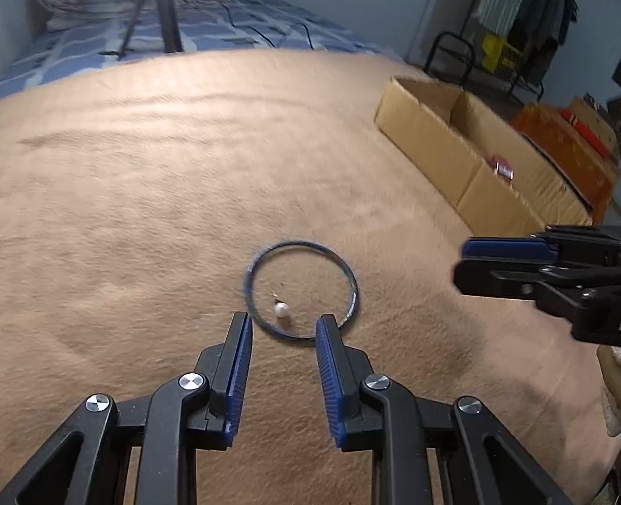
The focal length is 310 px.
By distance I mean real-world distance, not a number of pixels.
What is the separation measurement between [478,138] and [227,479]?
0.469 meters

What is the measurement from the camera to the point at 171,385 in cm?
7.2

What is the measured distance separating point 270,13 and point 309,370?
3.463 ft

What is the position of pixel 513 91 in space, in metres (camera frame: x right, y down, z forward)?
(2.190, -1.641, 2.431)

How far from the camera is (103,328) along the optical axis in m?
0.141

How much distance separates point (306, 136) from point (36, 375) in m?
0.301

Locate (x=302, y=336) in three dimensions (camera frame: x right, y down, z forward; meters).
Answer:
(-0.004, 0.047, 0.170)

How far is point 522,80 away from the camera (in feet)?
6.159

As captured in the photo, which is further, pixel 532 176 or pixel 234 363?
pixel 532 176

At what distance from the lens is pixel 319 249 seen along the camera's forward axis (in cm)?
21.2

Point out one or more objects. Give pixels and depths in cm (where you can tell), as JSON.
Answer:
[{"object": "small pearl earring", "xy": [282, 310], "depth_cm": 17.6}, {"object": "thin dark bangle", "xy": [302, 290]}, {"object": "clothes rack", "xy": [517, 26]}, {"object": "box", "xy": [447, 148], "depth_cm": 26.1}, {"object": "tan blanket", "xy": [104, 228], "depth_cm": 17.9}]

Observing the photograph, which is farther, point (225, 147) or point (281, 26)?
point (281, 26)

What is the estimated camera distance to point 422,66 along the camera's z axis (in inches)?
75.32

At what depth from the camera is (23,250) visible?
0.148 metres

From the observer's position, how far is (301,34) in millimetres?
638

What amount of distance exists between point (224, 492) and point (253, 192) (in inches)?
7.92

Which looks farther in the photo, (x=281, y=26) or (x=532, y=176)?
(x=281, y=26)

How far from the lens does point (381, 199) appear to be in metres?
0.264
